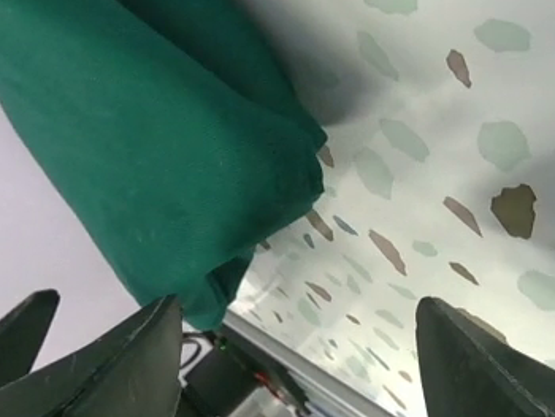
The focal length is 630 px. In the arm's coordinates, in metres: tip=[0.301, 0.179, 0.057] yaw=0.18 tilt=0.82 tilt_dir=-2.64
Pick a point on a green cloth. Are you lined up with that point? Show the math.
Green cloth: pixel (141, 89)
Going straight down, the gripper lands at: (432, 185)
Gap right in the picture ≈ -0.056 m
Gap up in the picture ≈ 0.027 m
Picture right, in the arm's axes = (cos(yaw), sin(yaw)) = (cos(0.18), sin(0.18)) = (0.984, 0.179)
Picture up, in the arm's axes = (-sin(yaw), cos(yaw)) = (-0.179, 0.984)
Move = gap right × picture right + gap up × picture up = -0.056 × (0.984, 0.179) + 0.027 × (-0.179, 0.984) = (-0.060, 0.017) m
Goal = tip + move = (0.301, 0.179) + (-0.060, 0.017) = (0.241, 0.196) m
Distance to move = √((-0.060)² + 0.017²) = 0.062 m
Lined up (within 0.02 m)? 0.062 ≥ 0.02, so no
